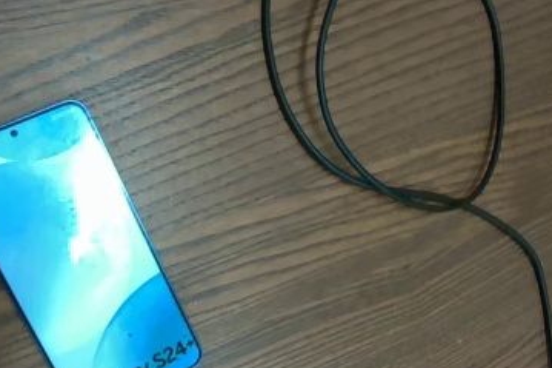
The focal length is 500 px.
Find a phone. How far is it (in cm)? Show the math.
Location: (37, 187)
Endpoints: (11, 292), (140, 223)
Span in the image = √((140 - 11)² + (292 - 223)²) = 146 px
Real span ≈ 7.3 cm
Distance = focal length × real span / span in the image = 500 × 7.3 / 146 = 25.0 cm
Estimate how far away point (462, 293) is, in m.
0.359
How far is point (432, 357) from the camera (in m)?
0.352
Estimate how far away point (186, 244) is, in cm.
28.7
